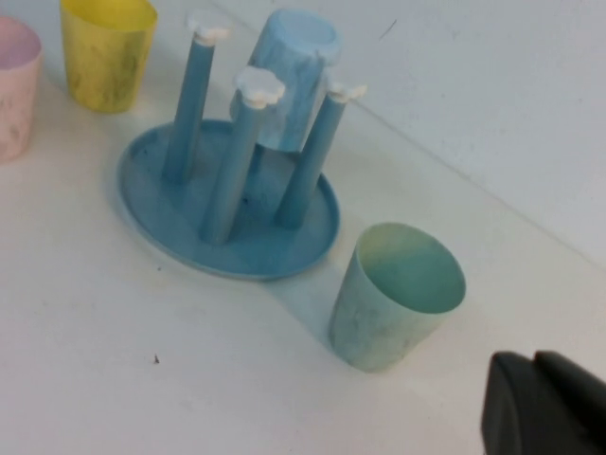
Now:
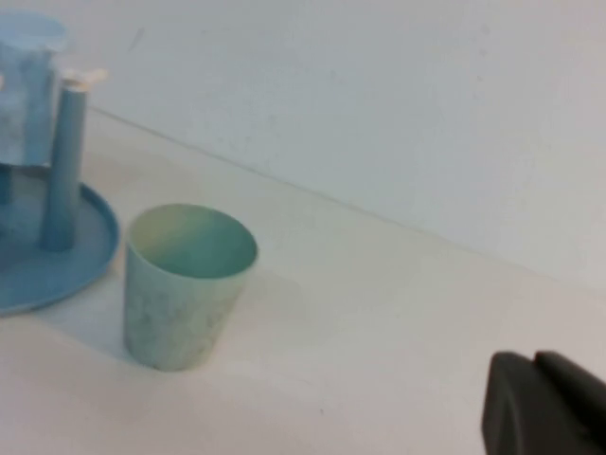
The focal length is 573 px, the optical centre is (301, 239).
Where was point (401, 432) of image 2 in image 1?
out of view
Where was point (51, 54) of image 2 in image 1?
[324, 63]
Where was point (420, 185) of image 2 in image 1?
out of view
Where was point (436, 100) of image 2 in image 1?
out of view
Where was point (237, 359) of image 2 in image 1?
[421, 375]
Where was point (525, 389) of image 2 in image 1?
on the gripper
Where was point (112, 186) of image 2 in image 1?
[341, 171]
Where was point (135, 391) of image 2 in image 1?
[329, 379]
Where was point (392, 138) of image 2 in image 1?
out of view
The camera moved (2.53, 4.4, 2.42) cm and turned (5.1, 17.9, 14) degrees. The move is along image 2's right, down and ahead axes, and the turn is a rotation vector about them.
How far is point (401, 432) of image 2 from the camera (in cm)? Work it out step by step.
Same point in image 1: out of view, so can't triangulate
Depth ≈ 37.4 cm
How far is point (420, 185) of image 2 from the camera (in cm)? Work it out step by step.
Same point in image 1: out of view, so can't triangulate
Depth ≈ 59.3 cm
